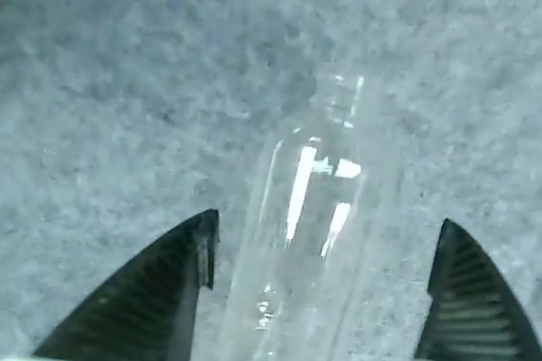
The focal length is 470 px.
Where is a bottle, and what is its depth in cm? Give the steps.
Position in the image: (324, 179)
Opposite edges: (246, 221), (366, 251)
Apparent size = sqrt((366 - 246)^2 + (251 - 221)^2) = 124 px
Physical size ≈ 4.6 cm
Distance = focal length * physical size / apparent size = 470 * 4.6 / 124 = 17.4 cm
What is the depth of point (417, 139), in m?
0.162
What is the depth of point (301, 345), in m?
0.187
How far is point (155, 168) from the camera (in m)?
0.164
